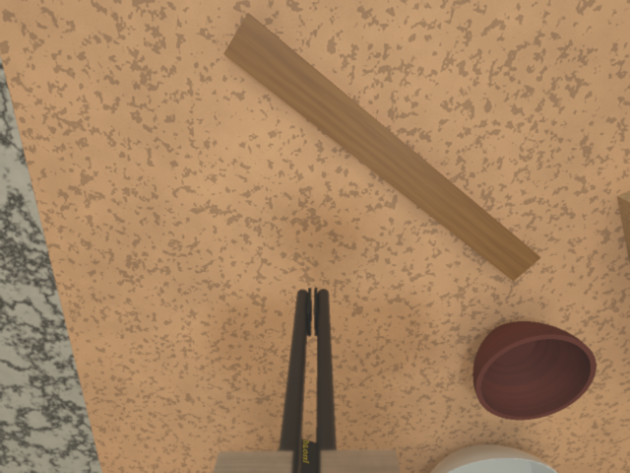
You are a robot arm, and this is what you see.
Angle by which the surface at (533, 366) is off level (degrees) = 51°
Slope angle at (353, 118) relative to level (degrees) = 0°
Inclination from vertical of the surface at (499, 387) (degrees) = 30°
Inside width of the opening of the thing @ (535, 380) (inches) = 3.2 inches
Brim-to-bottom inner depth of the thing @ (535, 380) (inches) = 1.5 inches
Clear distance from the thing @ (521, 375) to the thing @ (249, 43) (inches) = 1.3 inches
